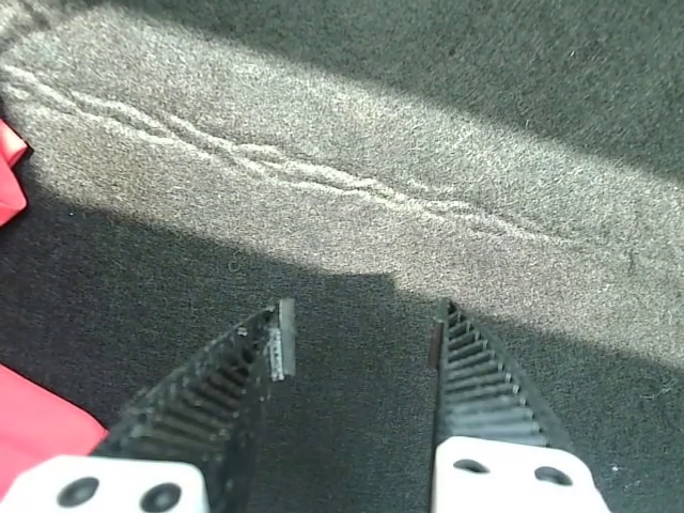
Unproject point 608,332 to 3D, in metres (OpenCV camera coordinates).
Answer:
(0.133, 0.040, 0.233)

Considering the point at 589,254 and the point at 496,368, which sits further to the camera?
the point at 589,254

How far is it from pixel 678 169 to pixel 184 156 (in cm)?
20.4

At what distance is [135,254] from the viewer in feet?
0.67

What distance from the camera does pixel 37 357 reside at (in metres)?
0.22

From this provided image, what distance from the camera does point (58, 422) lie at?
0.22m

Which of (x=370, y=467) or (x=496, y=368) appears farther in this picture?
(x=370, y=467)

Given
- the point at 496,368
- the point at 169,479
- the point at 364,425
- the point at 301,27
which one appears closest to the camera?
the point at 169,479

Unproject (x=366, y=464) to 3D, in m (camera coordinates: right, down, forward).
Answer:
(0.018, 0.112, 0.253)

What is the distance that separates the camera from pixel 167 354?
0.22m

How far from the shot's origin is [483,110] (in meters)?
0.19

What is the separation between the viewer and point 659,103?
19.4cm

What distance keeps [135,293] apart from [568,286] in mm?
193

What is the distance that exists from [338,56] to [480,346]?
4.76 inches

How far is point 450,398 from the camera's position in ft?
0.31

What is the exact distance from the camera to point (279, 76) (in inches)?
7.14

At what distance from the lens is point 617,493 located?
10.63 inches

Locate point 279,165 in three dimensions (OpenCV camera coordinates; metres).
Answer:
(-0.021, -0.033, 0.194)

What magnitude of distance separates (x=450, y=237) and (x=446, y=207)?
0.045 feet

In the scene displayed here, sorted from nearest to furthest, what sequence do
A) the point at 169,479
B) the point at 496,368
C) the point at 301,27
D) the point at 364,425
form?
the point at 169,479, the point at 496,368, the point at 301,27, the point at 364,425

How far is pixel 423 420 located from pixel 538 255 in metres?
0.10

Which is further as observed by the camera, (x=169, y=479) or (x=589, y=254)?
(x=589, y=254)

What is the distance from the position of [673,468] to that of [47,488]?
1.030 feet
